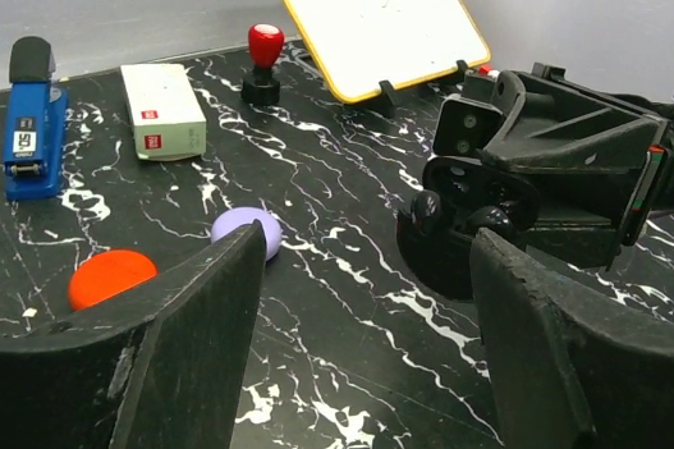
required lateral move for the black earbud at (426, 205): right
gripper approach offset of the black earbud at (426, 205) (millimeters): 27
